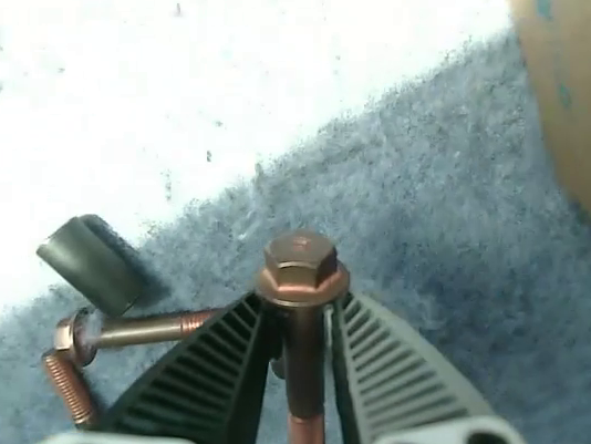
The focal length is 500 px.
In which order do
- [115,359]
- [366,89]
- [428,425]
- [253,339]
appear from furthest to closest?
[115,359] → [366,89] → [253,339] → [428,425]

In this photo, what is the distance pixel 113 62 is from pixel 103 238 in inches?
2.38

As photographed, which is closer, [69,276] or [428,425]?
[428,425]

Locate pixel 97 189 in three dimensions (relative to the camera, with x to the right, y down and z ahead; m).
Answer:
(-0.067, -0.011, 0.172)

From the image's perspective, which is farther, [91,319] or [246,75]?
[91,319]

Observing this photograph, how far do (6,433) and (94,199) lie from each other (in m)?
0.120

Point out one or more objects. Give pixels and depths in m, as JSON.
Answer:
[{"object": "loose dark sleeve", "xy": [92, 261], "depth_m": 0.166}, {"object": "copper bolt", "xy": [303, 337], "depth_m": 0.112}]

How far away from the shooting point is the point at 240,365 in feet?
0.323

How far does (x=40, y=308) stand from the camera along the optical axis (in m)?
0.192

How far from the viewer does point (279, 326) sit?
115mm

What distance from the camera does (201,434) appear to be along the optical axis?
3.22 inches

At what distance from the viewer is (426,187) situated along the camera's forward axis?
162 millimetres

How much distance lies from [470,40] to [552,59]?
2.8cm

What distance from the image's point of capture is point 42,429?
215 millimetres

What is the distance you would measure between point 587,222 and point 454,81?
66 millimetres

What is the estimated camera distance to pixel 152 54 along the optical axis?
0.153 m

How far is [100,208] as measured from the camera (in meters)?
0.175

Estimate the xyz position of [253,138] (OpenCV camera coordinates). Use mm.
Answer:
(-13, -27, 161)
